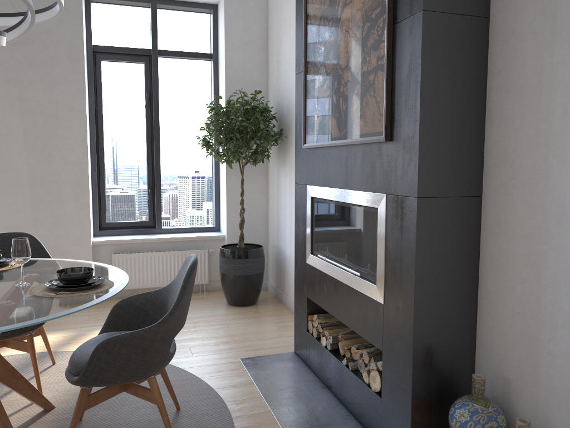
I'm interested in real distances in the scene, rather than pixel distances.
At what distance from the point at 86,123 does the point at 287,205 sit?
201 centimetres

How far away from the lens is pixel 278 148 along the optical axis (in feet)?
15.8

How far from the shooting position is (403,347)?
2.13 m

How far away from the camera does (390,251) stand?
87.3 inches

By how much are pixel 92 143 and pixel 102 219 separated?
2.57 feet

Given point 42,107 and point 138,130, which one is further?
point 138,130

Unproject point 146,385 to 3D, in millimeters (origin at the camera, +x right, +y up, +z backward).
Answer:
(-833, -1034, -2971)

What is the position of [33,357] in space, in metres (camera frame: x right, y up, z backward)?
(-1.44, -0.82, -2.83)

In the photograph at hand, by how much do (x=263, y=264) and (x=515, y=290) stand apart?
295 cm

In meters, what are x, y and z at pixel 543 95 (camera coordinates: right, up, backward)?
(0.93, 0.43, -1.78)

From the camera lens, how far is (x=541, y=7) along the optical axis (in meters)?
1.78

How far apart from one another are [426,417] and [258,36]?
402 cm

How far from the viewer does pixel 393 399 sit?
2228 mm

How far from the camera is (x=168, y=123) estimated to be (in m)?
5.25

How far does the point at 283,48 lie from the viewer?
459 centimetres

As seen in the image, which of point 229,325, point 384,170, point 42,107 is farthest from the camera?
point 42,107

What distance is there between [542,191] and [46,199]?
4154 millimetres

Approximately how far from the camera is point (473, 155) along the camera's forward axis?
6.79 feet

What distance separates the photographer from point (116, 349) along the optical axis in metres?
2.06

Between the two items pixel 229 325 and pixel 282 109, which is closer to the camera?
pixel 229 325

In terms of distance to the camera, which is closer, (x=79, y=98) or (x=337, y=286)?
(x=337, y=286)

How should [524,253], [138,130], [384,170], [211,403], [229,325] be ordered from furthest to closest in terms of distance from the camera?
[138,130]
[229,325]
[211,403]
[384,170]
[524,253]

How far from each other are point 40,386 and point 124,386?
78cm
